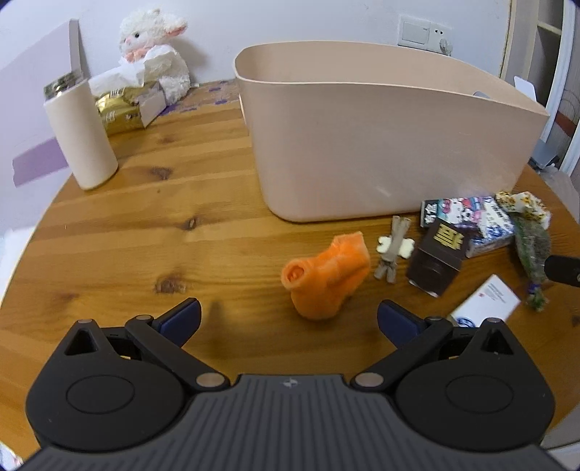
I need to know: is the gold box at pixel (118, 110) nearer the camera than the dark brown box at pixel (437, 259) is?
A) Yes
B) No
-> B
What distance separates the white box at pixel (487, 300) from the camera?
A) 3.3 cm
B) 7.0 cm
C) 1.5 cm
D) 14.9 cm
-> D
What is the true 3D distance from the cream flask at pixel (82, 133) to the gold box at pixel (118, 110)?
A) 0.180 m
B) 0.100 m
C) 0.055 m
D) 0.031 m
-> A
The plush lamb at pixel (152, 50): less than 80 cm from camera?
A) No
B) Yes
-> B
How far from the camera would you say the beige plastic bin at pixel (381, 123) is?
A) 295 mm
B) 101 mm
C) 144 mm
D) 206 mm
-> C
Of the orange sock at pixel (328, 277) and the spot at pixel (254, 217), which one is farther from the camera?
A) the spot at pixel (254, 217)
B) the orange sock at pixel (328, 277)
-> A
